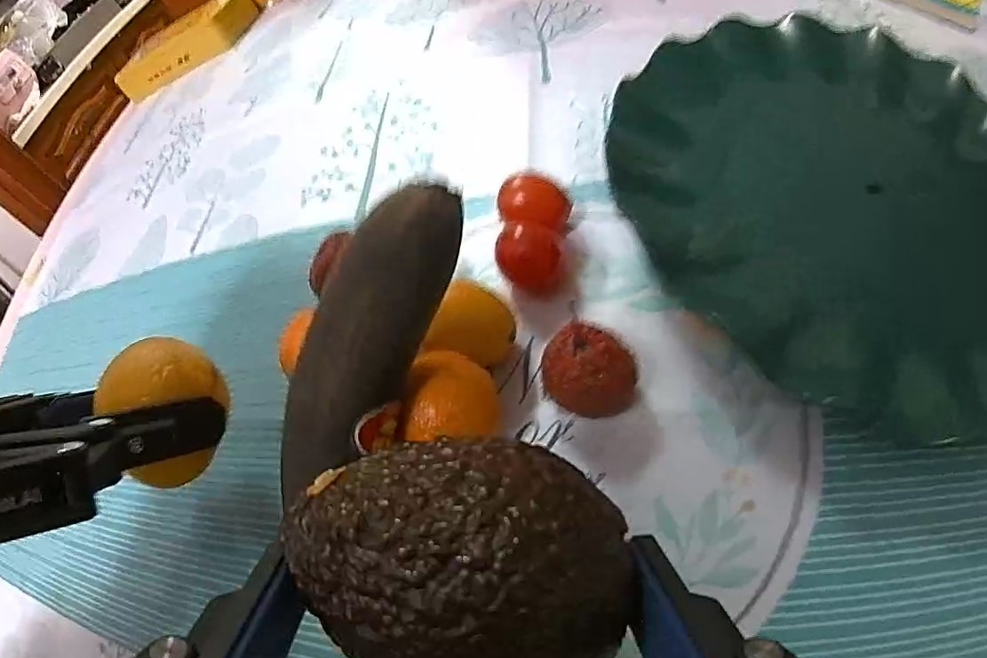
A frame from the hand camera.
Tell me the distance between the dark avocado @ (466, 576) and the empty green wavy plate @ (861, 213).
20.9 cm
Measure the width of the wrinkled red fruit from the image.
3.3 cm
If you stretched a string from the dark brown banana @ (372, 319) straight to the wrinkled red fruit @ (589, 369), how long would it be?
6.8 cm
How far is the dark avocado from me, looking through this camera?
8.2 cm
